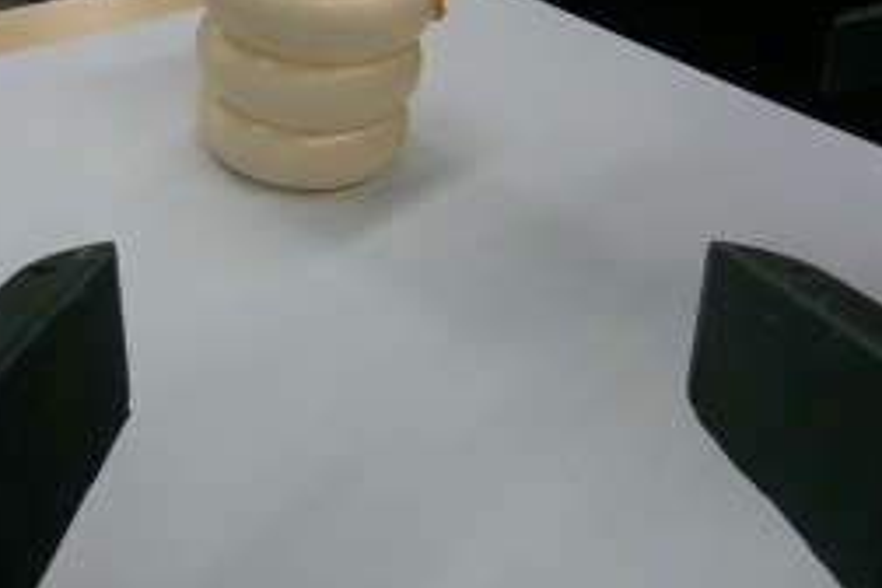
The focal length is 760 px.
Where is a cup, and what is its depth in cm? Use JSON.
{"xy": [320, 12], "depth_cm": 29.2}
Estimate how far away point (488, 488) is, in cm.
24.4
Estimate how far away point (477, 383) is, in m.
0.278
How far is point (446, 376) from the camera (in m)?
0.278
